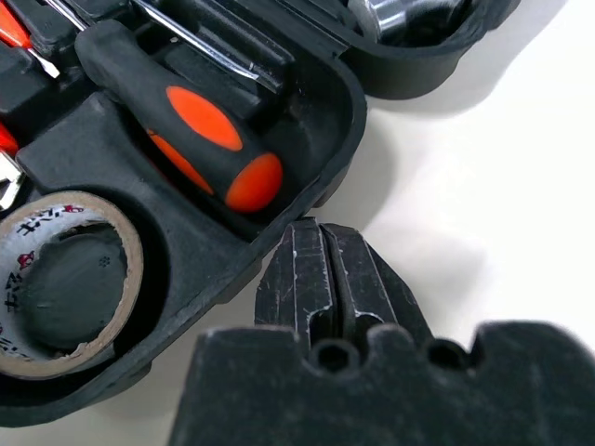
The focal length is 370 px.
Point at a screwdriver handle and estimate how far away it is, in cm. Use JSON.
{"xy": [214, 148], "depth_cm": 12.0}
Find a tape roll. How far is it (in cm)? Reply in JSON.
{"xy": [33, 225], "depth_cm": 12.8}
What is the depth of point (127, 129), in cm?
14.0
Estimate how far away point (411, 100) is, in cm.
16.5
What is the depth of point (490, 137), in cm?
15.6
